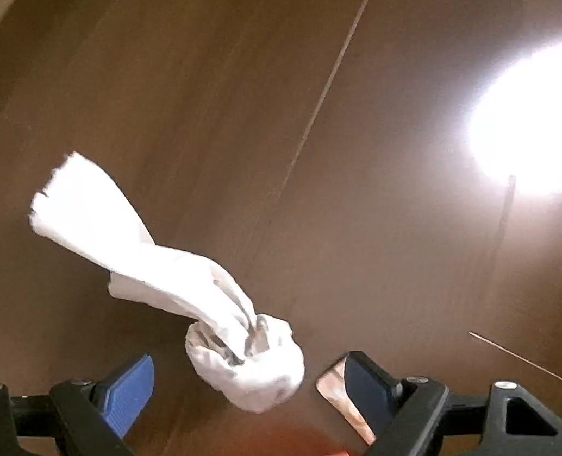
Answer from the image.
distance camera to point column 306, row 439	19.7 centimeters
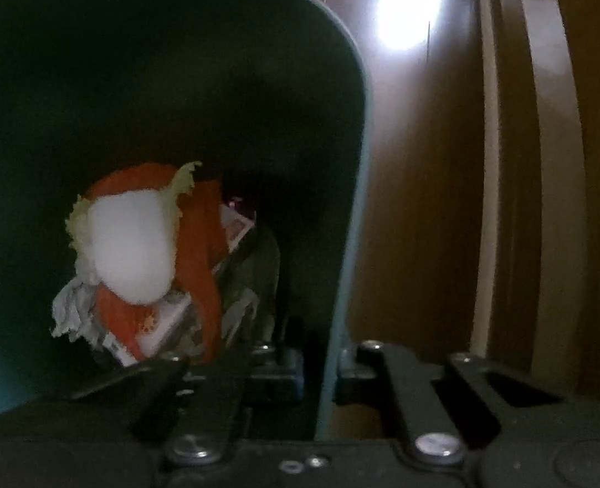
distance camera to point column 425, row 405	6.9 centimeters
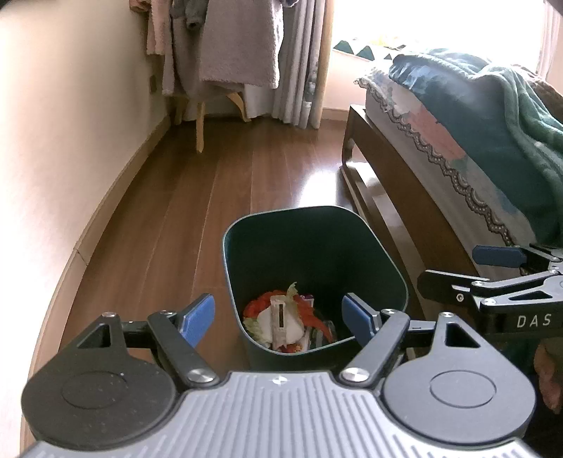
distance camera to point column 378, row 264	32.5 centimeters
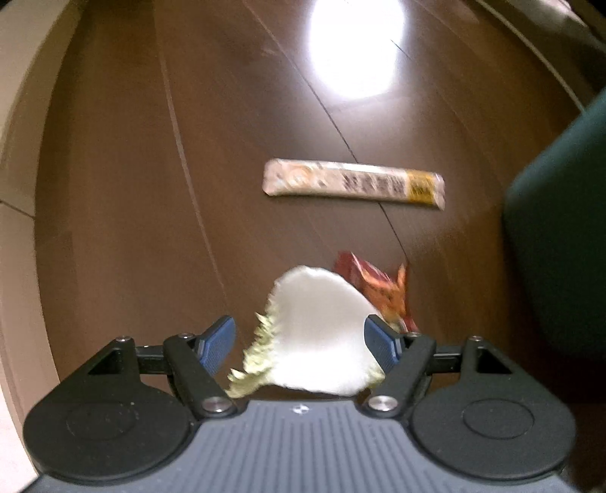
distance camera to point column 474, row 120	19.8 centimeters
